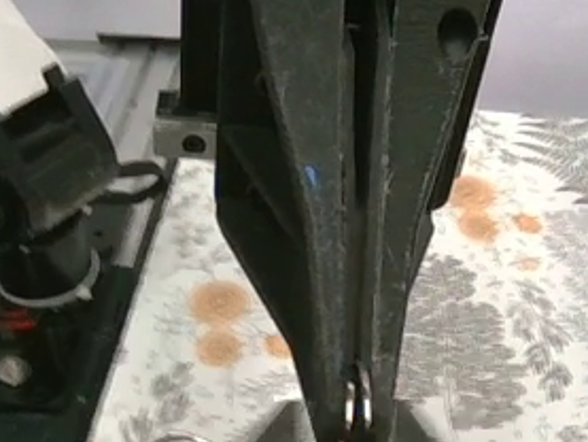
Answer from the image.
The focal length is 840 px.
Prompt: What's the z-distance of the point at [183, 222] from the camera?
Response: 61.7 cm

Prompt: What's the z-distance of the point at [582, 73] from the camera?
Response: 77.1 cm

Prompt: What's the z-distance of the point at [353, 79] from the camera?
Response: 16.0 cm

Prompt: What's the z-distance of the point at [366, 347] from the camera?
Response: 15.3 cm

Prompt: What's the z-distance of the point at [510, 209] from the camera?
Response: 63.5 cm

